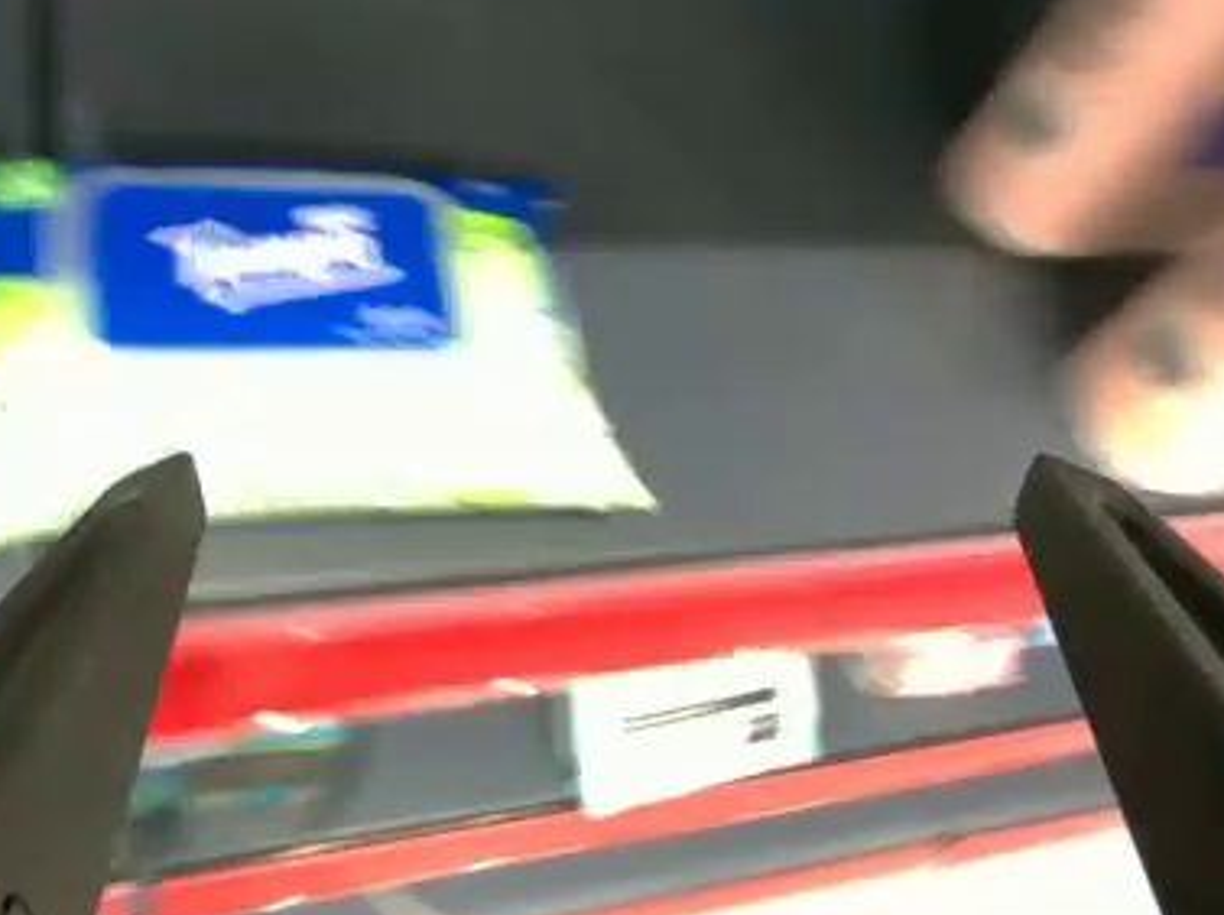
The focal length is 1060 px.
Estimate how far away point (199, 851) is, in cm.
64.7
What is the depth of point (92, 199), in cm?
28.3
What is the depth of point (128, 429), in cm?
26.6
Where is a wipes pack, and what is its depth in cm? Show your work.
Position in the image: (290, 322)
Endpoints: (253, 517), (269, 170)
Apparent span = sqrt((269 - 253)**2 + (517 - 170)**2) = 347 px
Physical span ~ 9.9 cm
Depth = focal length * physical span / apparent span = 1060 * 9.9 / 347 = 30.2 cm
